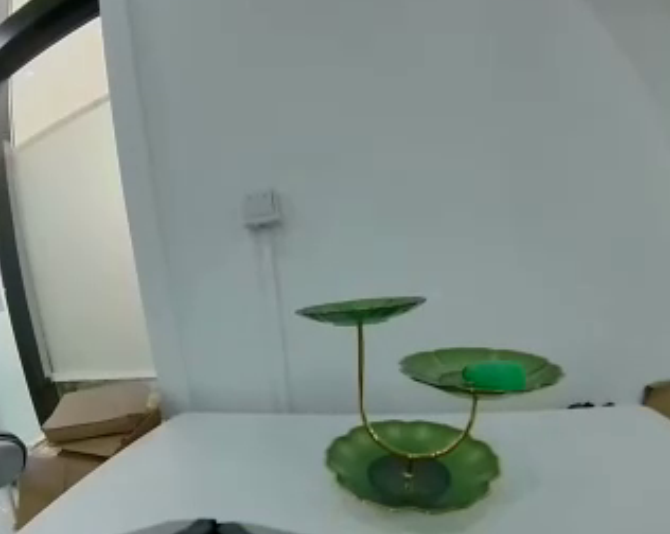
(1) Locate the stand and estimate the distance from the camera (meters).
Solution: (412,475), 0.425 metres
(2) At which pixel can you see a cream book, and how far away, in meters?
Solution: Not visible
